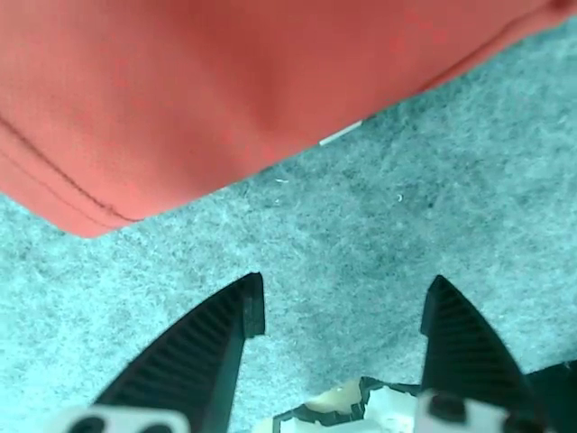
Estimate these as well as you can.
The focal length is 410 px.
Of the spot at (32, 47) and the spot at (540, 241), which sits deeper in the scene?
The spot at (540, 241)
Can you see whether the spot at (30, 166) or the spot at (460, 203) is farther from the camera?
The spot at (460, 203)
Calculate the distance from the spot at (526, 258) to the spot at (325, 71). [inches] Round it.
5 in
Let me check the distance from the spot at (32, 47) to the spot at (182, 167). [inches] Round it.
2 in
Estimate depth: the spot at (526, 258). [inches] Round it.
7 in
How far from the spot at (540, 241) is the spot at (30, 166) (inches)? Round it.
7 in
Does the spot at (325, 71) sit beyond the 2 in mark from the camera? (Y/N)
Y
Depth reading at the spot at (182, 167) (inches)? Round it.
5 in
